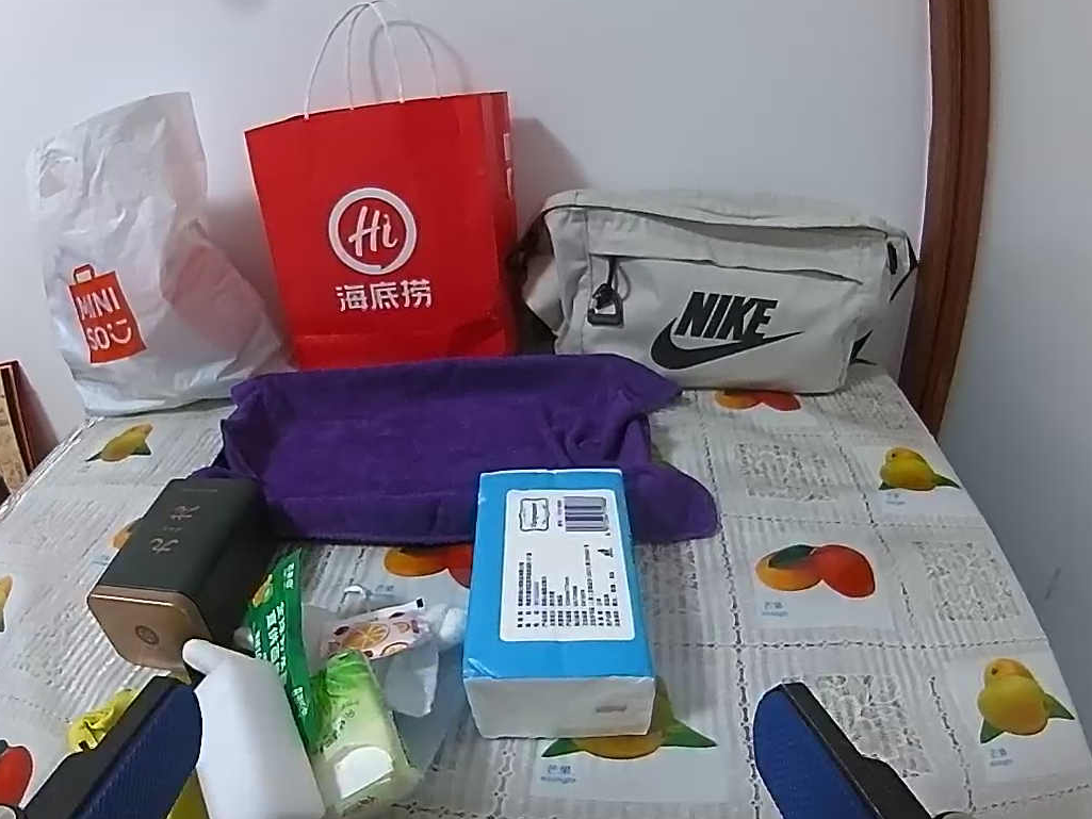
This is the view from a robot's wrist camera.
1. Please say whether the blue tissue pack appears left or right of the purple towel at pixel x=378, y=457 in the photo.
right
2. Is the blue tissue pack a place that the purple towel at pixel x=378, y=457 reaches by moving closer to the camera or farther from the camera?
closer
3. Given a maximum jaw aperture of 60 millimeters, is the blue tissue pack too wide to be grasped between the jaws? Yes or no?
Yes
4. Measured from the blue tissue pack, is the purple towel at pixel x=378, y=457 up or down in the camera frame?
up
